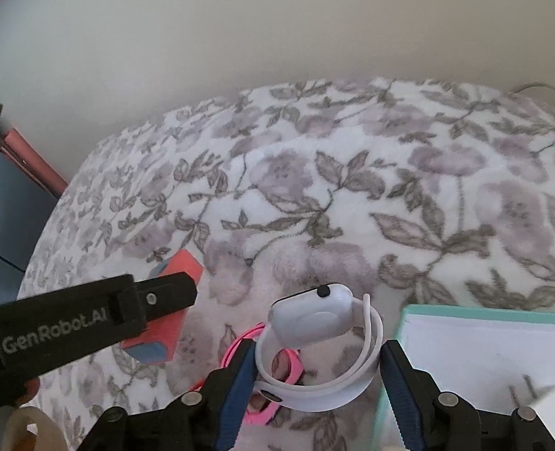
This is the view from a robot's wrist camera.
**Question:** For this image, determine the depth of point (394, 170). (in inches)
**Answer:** 8.8 inches

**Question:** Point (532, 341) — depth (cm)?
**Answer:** 11.2 centimetres

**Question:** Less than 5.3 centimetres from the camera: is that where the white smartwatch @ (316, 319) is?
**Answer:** no

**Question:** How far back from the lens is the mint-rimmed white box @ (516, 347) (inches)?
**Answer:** 4.5 inches

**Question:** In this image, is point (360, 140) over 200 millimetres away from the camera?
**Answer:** yes

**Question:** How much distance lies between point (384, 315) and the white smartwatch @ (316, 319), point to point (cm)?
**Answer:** 7.5 centimetres

